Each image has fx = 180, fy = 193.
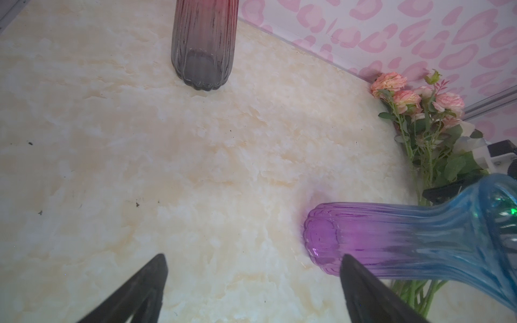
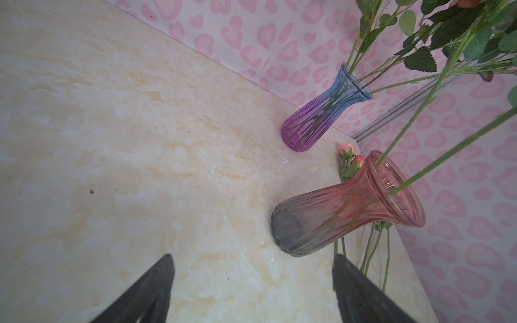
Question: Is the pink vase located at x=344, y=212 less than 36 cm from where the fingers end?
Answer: Yes

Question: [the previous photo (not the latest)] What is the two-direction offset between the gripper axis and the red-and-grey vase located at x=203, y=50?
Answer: 6.9 cm to the left, then 10.4 cm up

